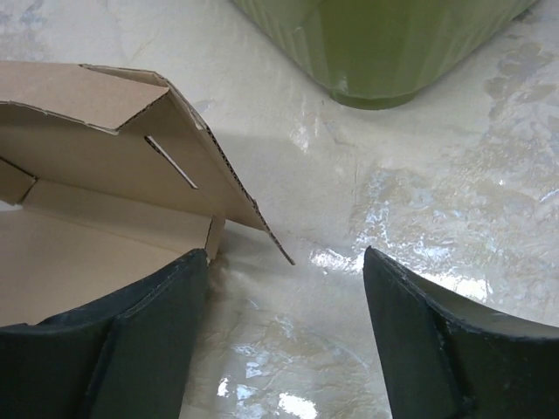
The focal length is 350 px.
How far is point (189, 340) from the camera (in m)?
0.124
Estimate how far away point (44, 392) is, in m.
0.056
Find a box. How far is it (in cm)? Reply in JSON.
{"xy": [119, 181], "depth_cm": 22.3}
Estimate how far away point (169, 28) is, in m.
0.325
